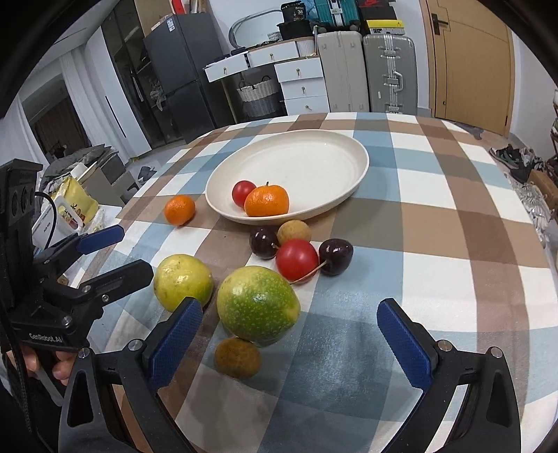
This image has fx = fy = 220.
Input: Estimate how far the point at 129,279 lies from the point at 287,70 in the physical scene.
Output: About 191.8 centimeters.
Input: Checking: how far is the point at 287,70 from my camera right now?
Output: Maybe 135.9 centimeters.
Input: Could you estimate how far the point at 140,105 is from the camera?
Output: I'd say 195.9 centimeters.
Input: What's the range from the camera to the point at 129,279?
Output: Approximately 9.4 centimeters.
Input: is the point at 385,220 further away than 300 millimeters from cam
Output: no
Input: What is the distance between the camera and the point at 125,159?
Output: Somewhere near 269.0 centimeters.
